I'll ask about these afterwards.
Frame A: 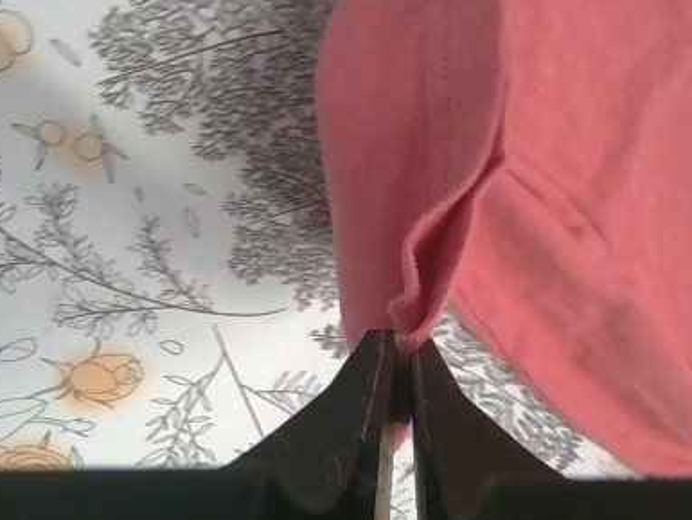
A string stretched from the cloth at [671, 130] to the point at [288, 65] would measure 15 cm.
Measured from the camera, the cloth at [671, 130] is 25 cm away.
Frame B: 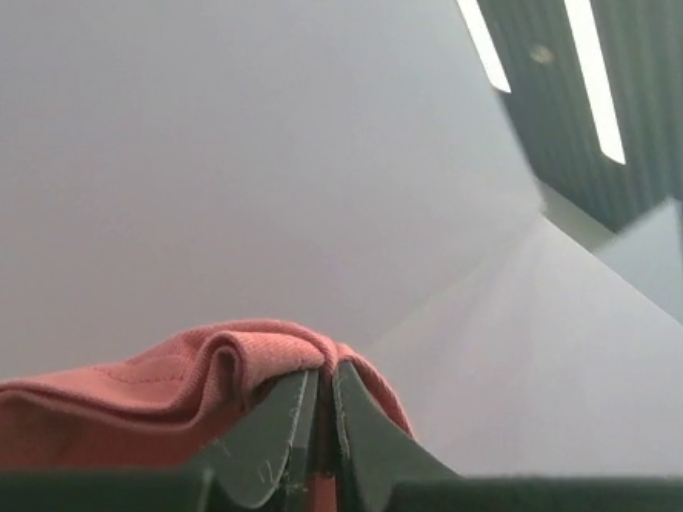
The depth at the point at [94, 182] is 78 cm.
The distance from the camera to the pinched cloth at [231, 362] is 13 cm.
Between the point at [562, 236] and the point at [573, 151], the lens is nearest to the point at [562, 236].
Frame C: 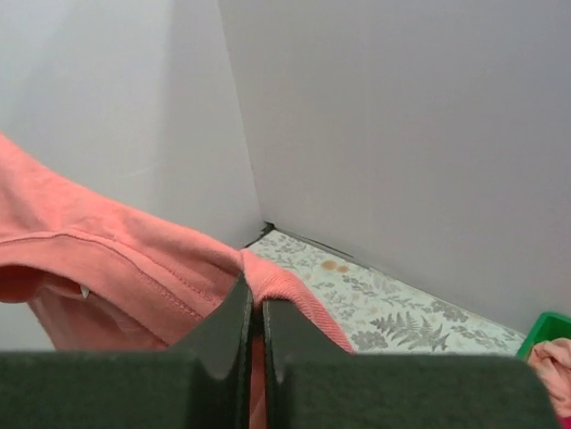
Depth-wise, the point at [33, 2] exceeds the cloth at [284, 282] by 58 cm.
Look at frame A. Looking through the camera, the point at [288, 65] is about 19 cm away.
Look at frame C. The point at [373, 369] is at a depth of 3 cm.
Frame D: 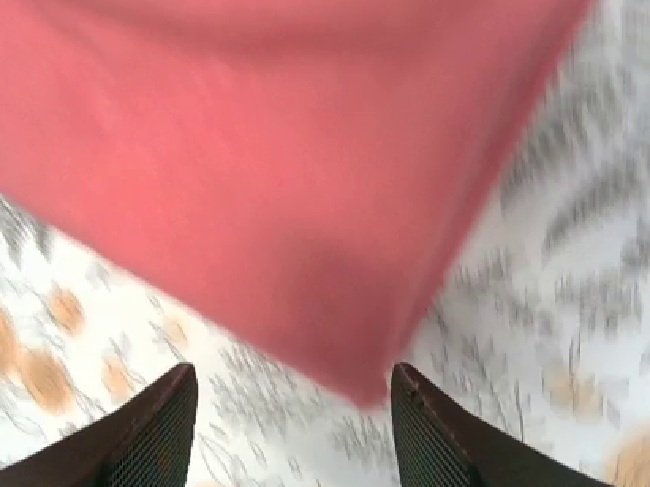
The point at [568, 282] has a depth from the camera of 18 cm.
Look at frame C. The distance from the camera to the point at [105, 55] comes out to 82 cm.
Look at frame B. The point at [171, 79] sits 75 cm from the camera.
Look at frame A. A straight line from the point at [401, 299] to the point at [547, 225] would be 11 cm long.
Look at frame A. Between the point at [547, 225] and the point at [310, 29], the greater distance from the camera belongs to the point at [547, 225].
